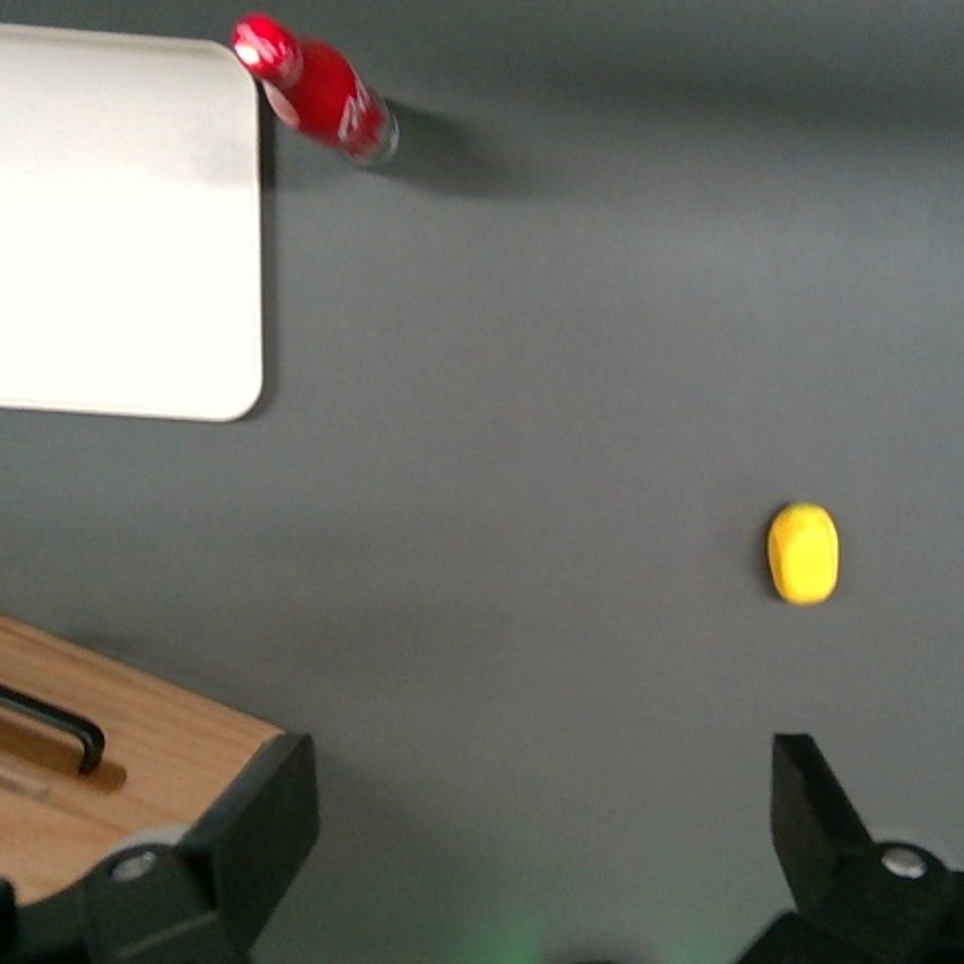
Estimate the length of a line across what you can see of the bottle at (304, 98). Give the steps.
Actual span ≈ 5.0 cm
Endpoints: (283, 120), (344, 59)
Span in the image = sqrt((344 - 283)^2 + (120 - 59)^2) = 86 px
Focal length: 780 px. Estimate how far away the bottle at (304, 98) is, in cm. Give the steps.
Depth = focal length * actual span / span in the image = 780 * 5.0 / 86 = 45.3 cm
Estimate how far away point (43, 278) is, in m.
0.573
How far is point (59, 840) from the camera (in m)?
0.473
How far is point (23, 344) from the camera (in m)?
0.583
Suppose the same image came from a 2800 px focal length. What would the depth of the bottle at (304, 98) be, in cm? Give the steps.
Depth = focal length * actual span / span in the image = 2800 * 5.0 / 86 = 162.8 cm
